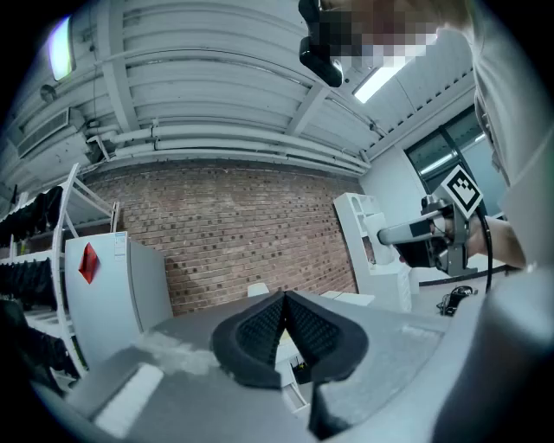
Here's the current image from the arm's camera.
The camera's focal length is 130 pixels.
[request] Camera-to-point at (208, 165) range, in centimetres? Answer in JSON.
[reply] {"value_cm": 131}
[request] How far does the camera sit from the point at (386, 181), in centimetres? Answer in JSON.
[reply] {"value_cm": 206}
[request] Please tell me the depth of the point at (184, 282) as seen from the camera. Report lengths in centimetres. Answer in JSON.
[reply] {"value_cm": 91}
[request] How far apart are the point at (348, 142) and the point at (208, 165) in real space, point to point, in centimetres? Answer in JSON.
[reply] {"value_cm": 233}
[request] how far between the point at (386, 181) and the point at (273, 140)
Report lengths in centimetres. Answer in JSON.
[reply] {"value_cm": 225}
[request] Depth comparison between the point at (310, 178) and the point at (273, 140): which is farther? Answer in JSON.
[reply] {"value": "point at (310, 178)"}
